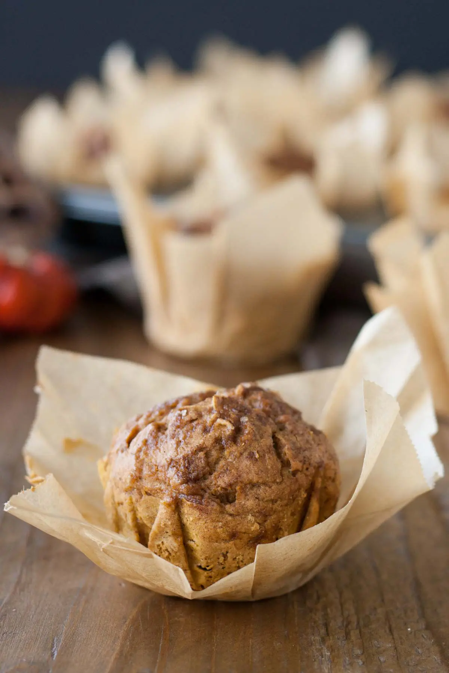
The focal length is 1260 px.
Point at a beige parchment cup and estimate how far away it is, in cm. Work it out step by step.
Pixel: (328, 399)
Edge pixels: (12, 497), (433, 433)
Span in the image = sqrt((433 - 12)^2 + (497 - 433)^2) = 426 px
True span ≈ 12.2 cm
Depth = focal length * true span / span in the image = 1260 * 12.2 / 426 = 36.1 cm
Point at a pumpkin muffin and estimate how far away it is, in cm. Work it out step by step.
Pixel: (218, 478)
Edge pixels: (105, 497), (337, 460)
Span in the image = sqrt((337 - 105)^2 + (497 - 460)^2) = 235 px
True span ≈ 6.2 cm
Depth = focal length * true span / span in the image = 1260 * 6.2 / 235 = 33.2 cm
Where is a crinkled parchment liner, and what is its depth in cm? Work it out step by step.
Pixel: (230, 272)
Edge pixels: (135, 270), (331, 270)
Span in the image = 331 - 135 = 196 px
True span ≈ 8.3 cm
Depth = focal length * true span / span in the image = 1260 * 8.3 / 196 = 53.4 cm
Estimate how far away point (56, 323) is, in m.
0.581
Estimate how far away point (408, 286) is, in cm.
46.4
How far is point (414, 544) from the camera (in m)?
0.376
